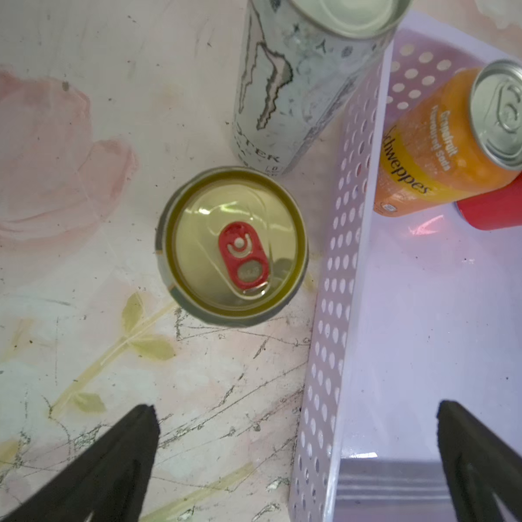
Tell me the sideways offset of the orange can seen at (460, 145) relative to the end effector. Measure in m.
0.08 to the right
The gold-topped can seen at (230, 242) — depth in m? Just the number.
0.11
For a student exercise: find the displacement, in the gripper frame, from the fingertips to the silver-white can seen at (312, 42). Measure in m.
0.01 to the right / 0.10 up / 0.06 forward
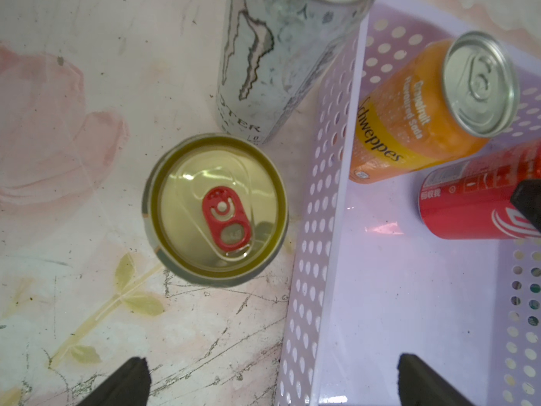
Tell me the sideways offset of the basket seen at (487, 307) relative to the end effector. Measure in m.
0.23 to the right
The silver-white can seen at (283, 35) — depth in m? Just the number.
0.10
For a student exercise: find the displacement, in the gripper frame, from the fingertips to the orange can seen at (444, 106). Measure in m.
0.09 to the right / 0.08 up / 0.09 forward
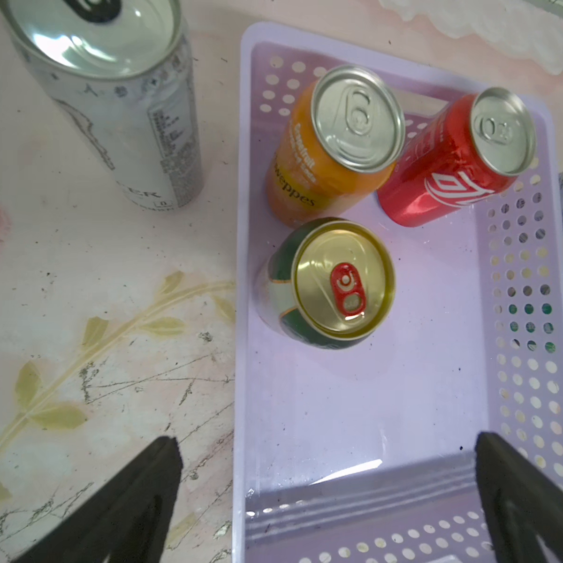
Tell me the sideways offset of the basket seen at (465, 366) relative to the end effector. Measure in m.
0.14 to the right
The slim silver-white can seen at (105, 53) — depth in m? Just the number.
0.10
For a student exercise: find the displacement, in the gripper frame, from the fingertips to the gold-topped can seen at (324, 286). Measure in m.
0.00 to the left / 0.01 up / 0.07 forward
